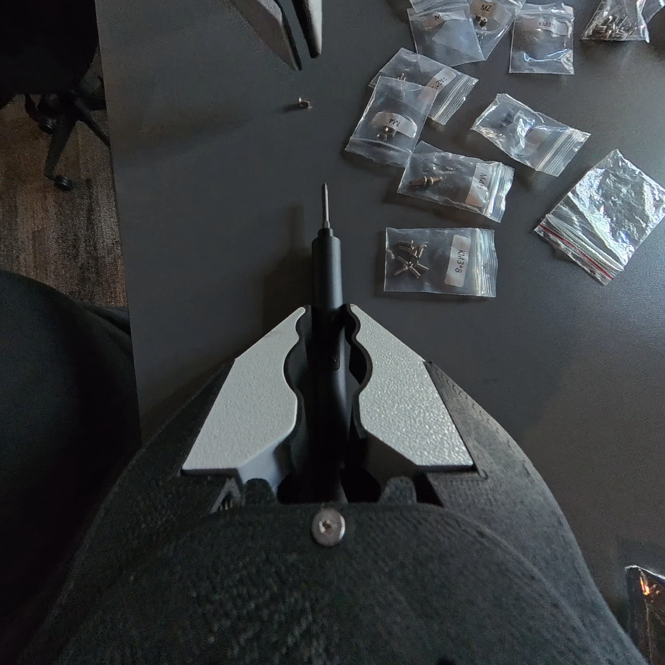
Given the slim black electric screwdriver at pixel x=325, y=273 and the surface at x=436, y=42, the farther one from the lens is the surface at x=436, y=42.
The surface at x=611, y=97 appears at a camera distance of 183 millimetres.
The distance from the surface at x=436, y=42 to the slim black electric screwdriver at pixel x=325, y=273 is 195 millimetres.
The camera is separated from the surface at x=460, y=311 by 154 millimetres.
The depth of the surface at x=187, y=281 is 162 millimetres.
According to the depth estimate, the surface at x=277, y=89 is 191 millimetres from the camera.
